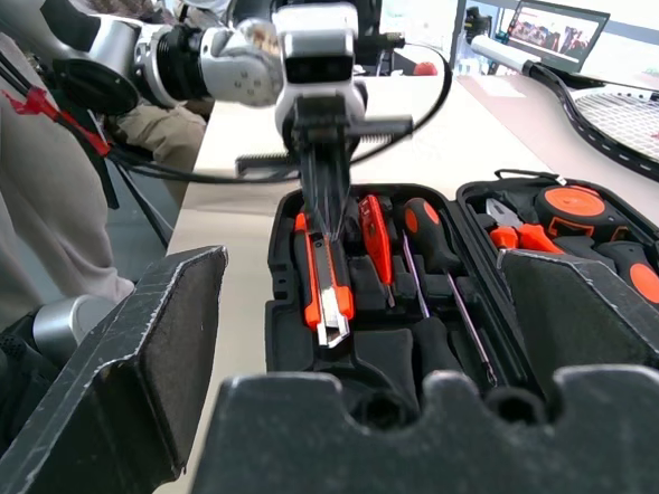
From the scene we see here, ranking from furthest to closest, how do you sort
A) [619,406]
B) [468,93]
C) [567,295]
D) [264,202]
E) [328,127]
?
[468,93], [264,202], [328,127], [567,295], [619,406]

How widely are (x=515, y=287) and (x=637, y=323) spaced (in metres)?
0.035

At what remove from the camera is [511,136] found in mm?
545

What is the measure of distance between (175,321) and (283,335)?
0.621 feet

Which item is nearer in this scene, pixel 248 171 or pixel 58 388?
pixel 58 388

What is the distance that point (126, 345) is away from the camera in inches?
2.32

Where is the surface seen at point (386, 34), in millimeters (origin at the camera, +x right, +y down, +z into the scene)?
(34, -126, 260)

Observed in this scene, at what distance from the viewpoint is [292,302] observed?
26.5 centimetres

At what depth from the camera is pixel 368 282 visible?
289 mm

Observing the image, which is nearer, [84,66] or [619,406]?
[619,406]

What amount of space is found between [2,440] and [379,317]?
0.268m

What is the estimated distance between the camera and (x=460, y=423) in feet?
0.153

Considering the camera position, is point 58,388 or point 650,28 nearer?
point 58,388

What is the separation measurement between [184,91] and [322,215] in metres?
0.185

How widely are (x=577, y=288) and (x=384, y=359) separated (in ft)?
0.581

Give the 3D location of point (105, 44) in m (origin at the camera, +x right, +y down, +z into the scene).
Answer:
(-0.175, -0.159, 0.345)

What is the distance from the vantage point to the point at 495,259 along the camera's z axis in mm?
297

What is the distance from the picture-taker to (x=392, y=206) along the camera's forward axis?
0.362 meters

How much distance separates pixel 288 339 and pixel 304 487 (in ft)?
0.701

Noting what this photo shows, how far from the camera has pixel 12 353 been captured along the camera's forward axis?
34.3cm

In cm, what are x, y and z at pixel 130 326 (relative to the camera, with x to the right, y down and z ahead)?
(-2.8, 1.1, 6.2)

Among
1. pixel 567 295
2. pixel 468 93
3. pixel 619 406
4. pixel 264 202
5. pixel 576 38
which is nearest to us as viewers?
pixel 619 406

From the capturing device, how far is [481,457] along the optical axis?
43mm
